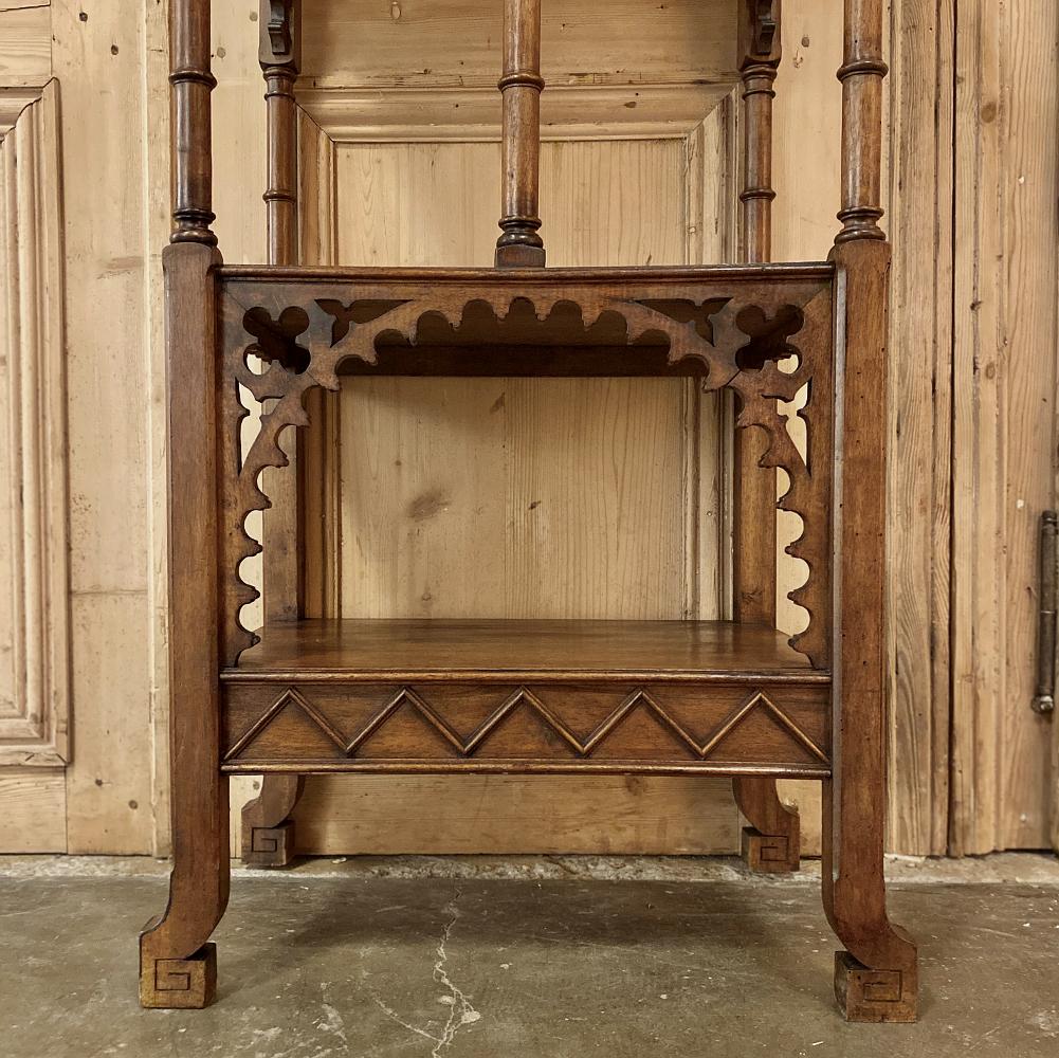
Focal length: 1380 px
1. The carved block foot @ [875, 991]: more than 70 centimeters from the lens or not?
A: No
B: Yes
B
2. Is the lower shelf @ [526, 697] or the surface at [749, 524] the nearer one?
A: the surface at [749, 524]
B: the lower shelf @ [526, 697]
B
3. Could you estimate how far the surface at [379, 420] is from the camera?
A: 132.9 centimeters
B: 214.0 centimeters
A
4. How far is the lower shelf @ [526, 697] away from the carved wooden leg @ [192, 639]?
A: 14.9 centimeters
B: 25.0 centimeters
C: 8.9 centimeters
B
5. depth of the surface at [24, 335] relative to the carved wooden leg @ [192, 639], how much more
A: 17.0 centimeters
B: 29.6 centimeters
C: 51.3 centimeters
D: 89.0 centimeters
B
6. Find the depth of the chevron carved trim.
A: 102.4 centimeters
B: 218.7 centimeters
A
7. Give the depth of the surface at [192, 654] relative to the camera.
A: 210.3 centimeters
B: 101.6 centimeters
B
